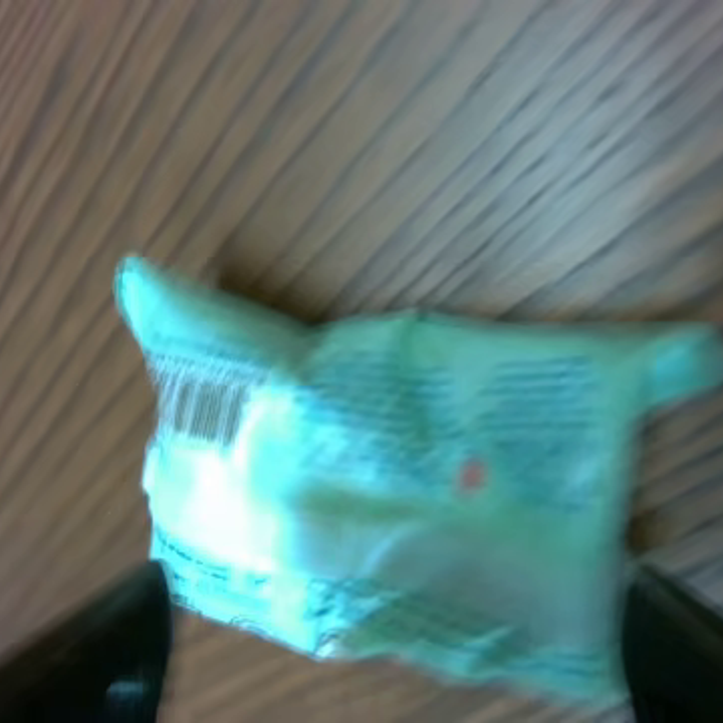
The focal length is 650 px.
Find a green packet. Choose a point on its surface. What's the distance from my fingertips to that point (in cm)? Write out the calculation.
Where the fingertips would meet: at (392, 597), depth ~ 9.5 cm
Green packet: at (392, 450), depth ~ 12.4 cm
Ahead = object depth - fingertip depth = 12.4 - 9.5 = 2.9 cm
Right of the fingertips ~ 0.0 cm
Down from the fingertips ~ -1.7 cm
Straight-line distance = sqrt(ahead**2 + right**2 + down**2) = sqrt(2.9**2 + 0.0**2 + (-1.7)**2) = 3.4 cm
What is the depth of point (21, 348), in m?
0.197
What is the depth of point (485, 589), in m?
0.127
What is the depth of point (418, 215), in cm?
14.2
